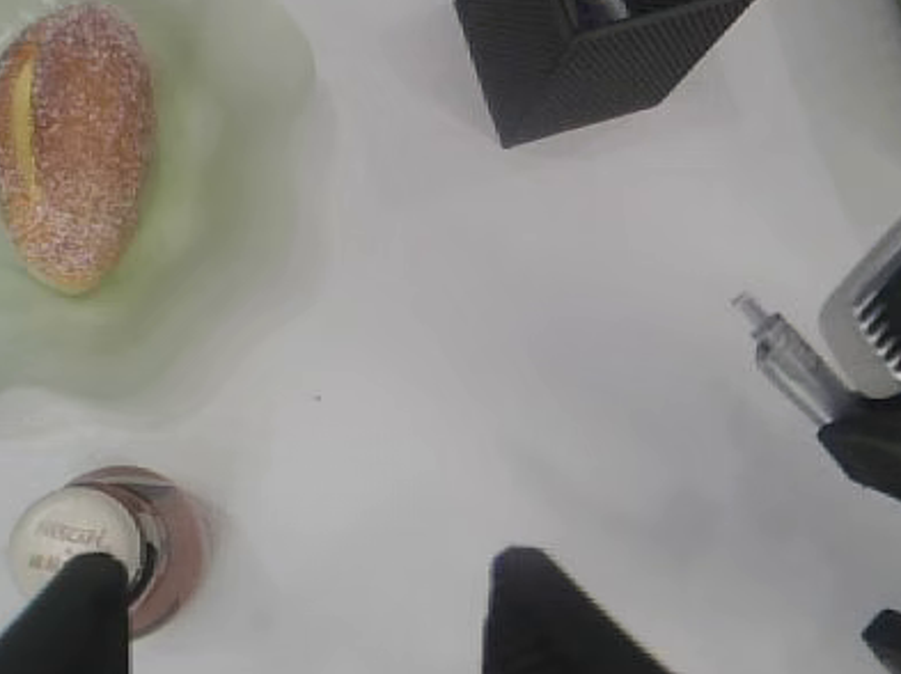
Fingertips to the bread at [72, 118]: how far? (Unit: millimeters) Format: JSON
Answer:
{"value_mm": 320}
